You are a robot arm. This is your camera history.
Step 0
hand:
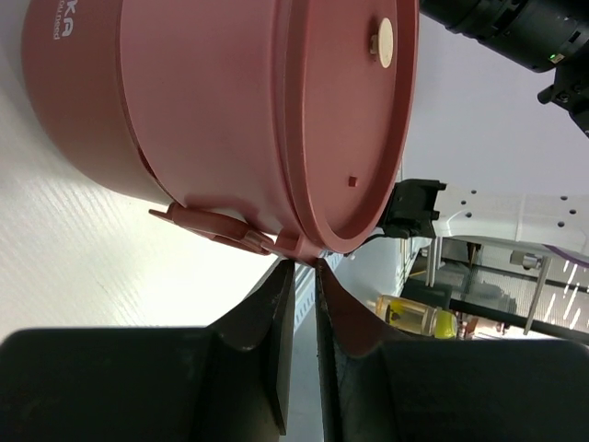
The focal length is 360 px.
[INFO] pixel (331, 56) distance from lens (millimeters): 127
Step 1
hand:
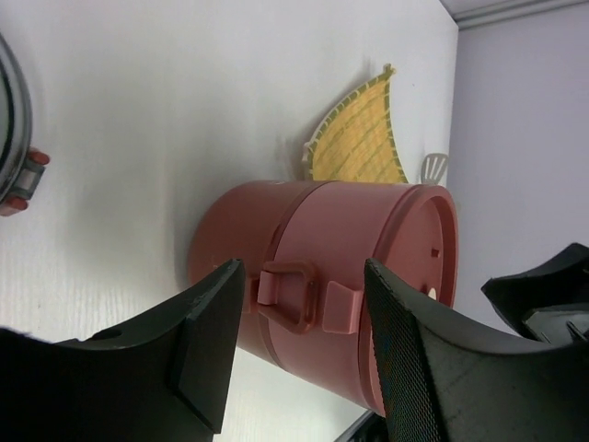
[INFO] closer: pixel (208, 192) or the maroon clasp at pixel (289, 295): maroon clasp at pixel (289, 295)
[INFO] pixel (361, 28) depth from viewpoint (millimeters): 447
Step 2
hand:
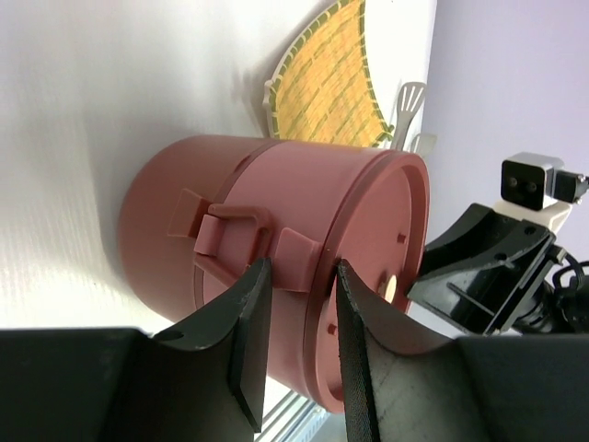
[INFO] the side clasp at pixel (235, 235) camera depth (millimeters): 176
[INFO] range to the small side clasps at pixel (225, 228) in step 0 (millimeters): 139
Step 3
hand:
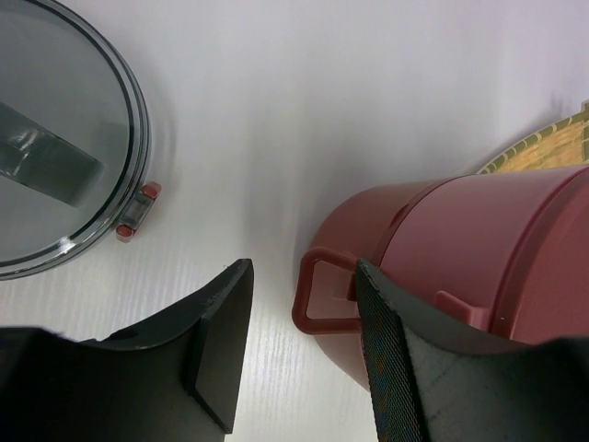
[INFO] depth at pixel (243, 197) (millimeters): 243
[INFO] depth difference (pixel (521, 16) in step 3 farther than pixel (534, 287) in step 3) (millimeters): 230
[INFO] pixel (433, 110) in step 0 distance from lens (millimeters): 762
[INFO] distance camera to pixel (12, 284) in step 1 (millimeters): 194
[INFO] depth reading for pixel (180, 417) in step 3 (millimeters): 71
